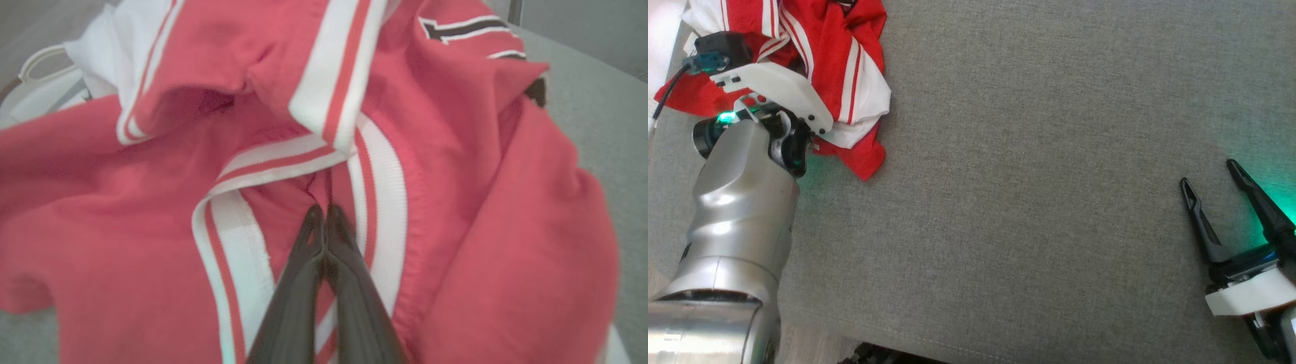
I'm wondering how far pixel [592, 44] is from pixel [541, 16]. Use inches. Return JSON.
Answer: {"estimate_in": 5.0}
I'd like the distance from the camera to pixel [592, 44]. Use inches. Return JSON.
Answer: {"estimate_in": 12.0}
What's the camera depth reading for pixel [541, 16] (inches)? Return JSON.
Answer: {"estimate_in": 15.3}
